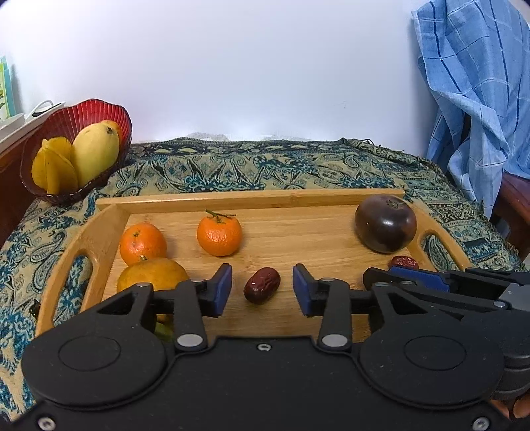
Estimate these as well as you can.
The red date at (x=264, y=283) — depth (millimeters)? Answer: 178 mm
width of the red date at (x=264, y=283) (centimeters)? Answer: 2.1 cm
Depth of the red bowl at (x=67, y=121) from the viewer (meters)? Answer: 0.347 m
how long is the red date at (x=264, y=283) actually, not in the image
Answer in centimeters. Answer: 3.1 cm
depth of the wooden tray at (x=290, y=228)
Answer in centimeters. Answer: 25.3 cm
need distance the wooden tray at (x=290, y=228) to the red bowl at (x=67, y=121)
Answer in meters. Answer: 0.464 m
